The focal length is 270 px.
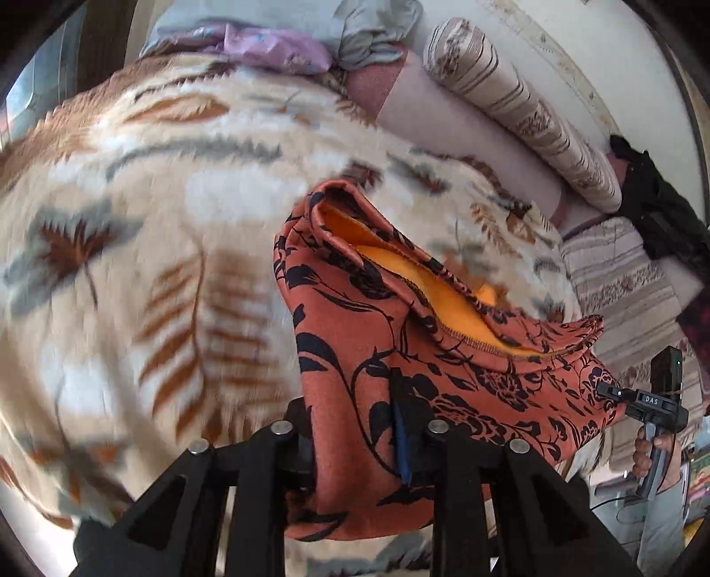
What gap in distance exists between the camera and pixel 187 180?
0.21 meters

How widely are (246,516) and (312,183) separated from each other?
31.4 cm

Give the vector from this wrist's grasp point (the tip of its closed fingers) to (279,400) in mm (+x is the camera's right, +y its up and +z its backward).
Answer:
(-49, -28, -36)

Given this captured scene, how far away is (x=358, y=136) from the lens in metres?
0.42

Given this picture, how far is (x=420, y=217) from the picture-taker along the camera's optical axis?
366 mm

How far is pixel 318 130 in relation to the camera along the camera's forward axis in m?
0.36

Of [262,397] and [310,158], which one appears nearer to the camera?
[262,397]

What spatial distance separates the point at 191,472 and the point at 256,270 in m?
0.17

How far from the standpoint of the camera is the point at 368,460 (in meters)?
0.08

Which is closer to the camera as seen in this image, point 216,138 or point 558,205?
point 216,138

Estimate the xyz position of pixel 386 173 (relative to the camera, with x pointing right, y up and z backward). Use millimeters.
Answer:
(50, 203, -386)

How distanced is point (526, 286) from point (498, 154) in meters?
0.37

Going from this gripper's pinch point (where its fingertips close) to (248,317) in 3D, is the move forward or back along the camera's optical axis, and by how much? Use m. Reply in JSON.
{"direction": "forward", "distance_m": 0.053}

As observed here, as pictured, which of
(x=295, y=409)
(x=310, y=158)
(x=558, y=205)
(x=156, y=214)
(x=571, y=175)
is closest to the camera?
(x=295, y=409)

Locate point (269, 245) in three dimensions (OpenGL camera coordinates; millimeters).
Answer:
(-74, 52, -226)

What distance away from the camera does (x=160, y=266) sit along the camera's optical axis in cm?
16.3

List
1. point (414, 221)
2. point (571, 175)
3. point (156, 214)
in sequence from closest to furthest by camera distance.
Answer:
point (156, 214) → point (414, 221) → point (571, 175)

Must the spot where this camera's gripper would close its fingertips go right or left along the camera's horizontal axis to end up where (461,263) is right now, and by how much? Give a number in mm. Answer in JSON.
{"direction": "right", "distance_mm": 154}

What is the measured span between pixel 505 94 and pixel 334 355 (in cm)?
63.2

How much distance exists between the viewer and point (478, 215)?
48.1 centimetres

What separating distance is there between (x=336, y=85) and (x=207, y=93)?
0.28 m

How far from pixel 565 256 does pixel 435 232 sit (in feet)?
2.06

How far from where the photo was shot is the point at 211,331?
161 mm

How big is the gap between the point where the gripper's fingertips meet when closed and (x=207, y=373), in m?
0.09

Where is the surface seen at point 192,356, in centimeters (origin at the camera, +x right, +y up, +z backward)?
(-10.0, -3.2, -14.5)

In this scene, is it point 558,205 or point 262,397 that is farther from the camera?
point 558,205

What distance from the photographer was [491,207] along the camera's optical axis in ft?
1.79
